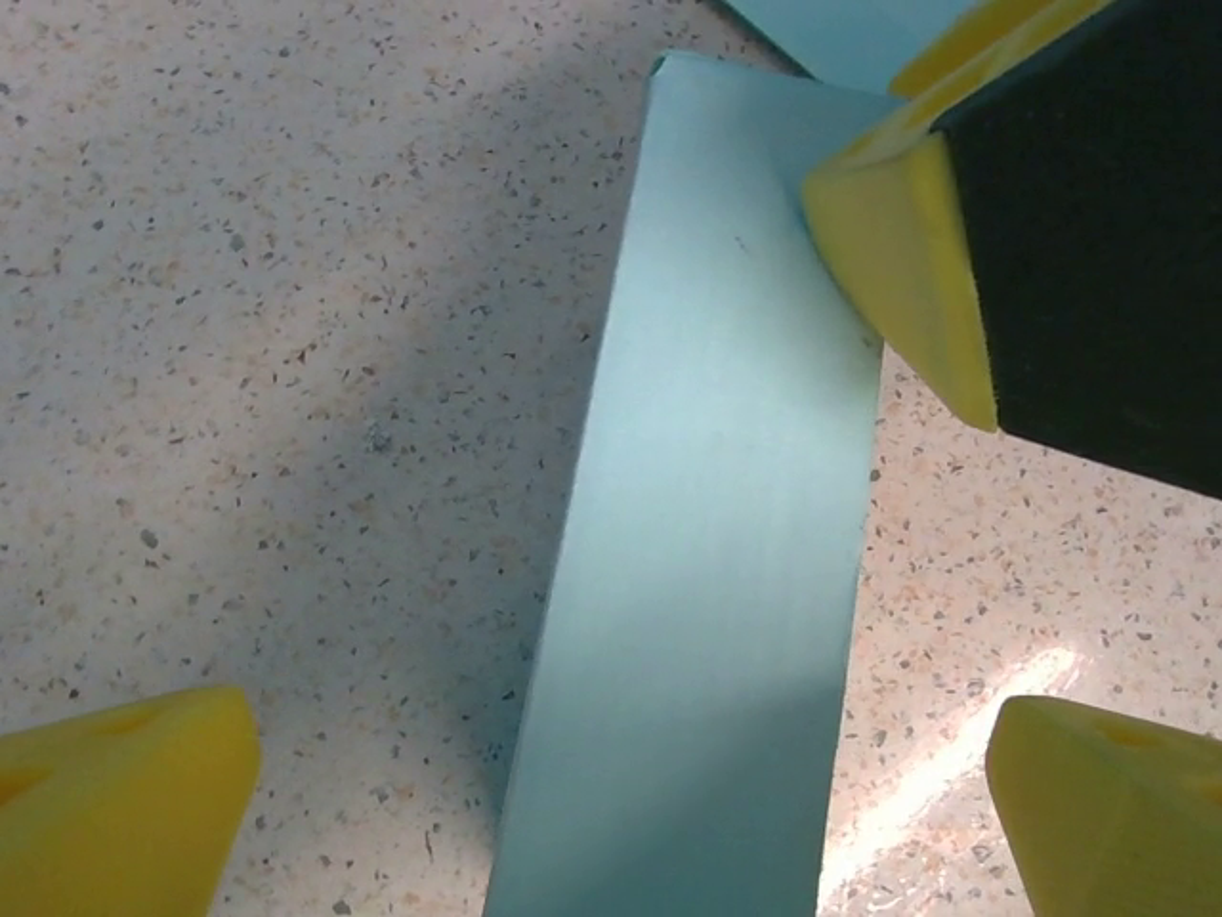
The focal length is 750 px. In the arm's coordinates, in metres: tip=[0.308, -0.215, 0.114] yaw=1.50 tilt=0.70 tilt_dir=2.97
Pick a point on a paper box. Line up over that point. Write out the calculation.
Paper box: pixel (716, 535)
Where the gripper would land: (621, 730)
Error right in the picture ≈ 0.012 m
Error up in the picture ≈ 0.025 m
Picture right, in the arm's axes = (cos(yaw), sin(yaw)) = (cos(1.50), sin(1.50)) = (0.071, 0.997)
Picture up, in the arm's axes = (-sin(yaw), cos(yaw)) = (-0.997, 0.071)
Move = error right × picture right + error up × picture up = 0.012 × (0.071, 0.997) + 0.025 × (-0.997, 0.071) = (-0.024, 0.014) m
New position = tip + move = (0.308, -0.215) + (-0.024, 0.014) = (0.284, -0.201) m
Distance to move = √((-0.024)² + 0.014²) = 0.028 m
Lined up before the move (within 0.02 m)? 0.028 ≥ 0.02, so no
